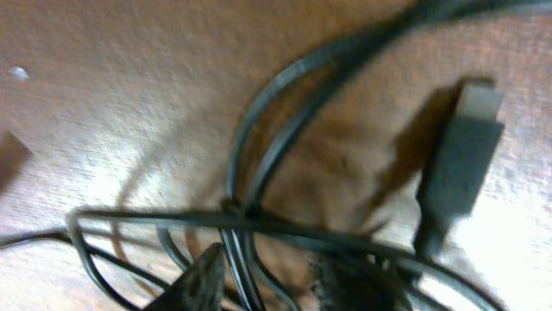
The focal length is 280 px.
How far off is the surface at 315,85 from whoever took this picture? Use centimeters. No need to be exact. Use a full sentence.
Measured from the camera, the surface at 315,85 is 7 centimeters away.
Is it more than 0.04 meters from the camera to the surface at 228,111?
Yes
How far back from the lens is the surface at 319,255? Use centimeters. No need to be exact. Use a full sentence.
The surface at 319,255 lies at roughly 9 centimeters from the camera.
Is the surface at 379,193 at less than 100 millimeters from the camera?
Yes
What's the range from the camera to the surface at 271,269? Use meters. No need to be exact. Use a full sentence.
The surface at 271,269 lies at roughly 0.10 meters from the camera.
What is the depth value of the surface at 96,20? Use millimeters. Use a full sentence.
The surface at 96,20 appears at a camera distance of 75 millimeters.
